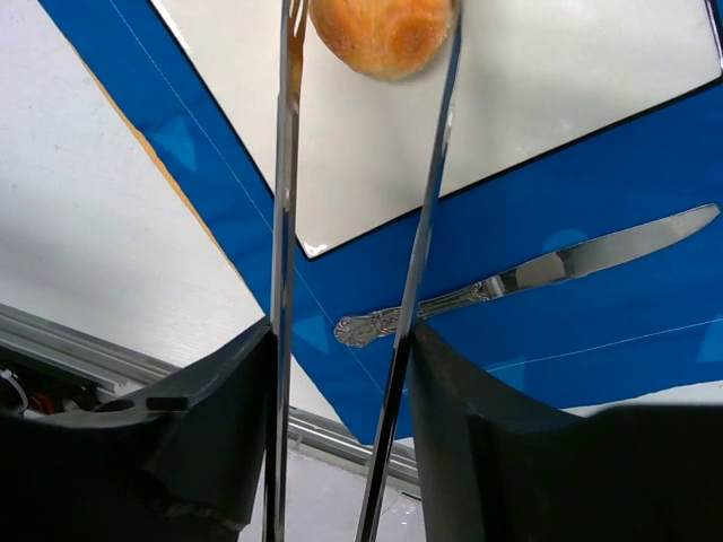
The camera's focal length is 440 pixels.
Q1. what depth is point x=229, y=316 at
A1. Somewhere near 13.3 inches.

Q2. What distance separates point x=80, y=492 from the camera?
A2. It's 2.0 inches away.

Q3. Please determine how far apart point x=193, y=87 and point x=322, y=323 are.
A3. Straight line: 6.6 inches.

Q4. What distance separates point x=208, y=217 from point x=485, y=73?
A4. That's roughly 7.5 inches.

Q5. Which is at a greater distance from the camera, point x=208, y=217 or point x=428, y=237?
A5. That would be point x=208, y=217.

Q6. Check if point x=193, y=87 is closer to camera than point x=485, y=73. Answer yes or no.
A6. No.

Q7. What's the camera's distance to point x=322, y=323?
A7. It's roughly 12.3 inches from the lens.

